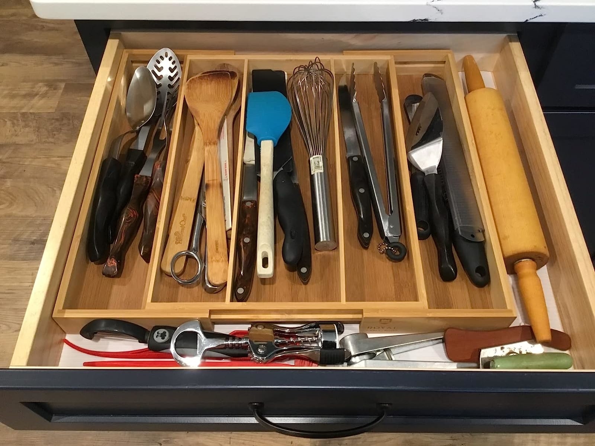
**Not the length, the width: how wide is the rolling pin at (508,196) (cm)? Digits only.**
5.2

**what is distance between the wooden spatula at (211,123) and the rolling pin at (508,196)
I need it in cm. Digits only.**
40.3

